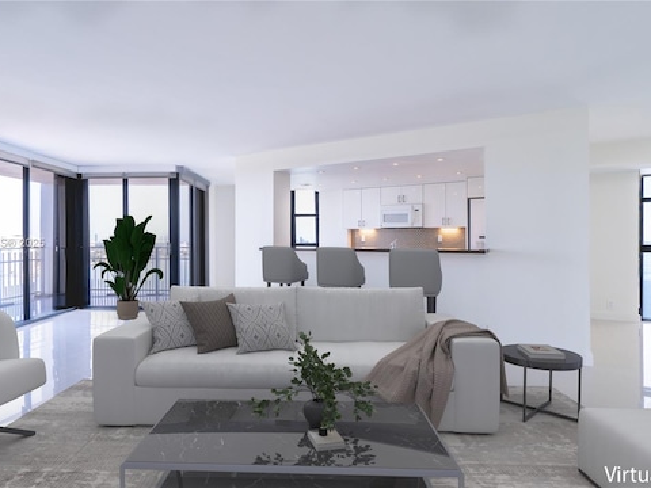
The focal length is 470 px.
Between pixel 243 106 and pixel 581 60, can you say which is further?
pixel 243 106

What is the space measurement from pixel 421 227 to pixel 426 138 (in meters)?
3.34

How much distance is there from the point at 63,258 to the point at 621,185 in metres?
9.38

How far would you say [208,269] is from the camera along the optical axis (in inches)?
431

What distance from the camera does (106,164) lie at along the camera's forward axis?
837 cm

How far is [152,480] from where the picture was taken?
2274 millimetres

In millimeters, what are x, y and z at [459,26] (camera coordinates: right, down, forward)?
(863, -1413, 3103)

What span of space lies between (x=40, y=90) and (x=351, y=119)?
3.20 meters

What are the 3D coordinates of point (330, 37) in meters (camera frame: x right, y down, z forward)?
(0.03, -1.42, 3.25)

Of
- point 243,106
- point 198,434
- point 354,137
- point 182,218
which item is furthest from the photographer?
point 182,218

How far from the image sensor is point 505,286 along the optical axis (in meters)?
5.54

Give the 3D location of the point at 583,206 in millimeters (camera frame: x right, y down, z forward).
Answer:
(2747, -398, 5157)

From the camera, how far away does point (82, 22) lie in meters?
2.92

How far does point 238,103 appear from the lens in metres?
4.77

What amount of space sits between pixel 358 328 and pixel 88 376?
2498 millimetres

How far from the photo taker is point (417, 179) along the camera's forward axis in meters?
8.73

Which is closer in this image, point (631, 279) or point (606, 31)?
point (606, 31)

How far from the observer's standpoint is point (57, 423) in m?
2.99

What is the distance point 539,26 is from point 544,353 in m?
2.12

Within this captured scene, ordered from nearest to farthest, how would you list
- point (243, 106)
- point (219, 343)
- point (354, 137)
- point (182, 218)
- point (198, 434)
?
1. point (198, 434)
2. point (219, 343)
3. point (243, 106)
4. point (354, 137)
5. point (182, 218)

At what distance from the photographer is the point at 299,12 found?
114 inches

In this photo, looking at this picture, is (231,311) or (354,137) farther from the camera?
(354,137)

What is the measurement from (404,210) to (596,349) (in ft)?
14.1
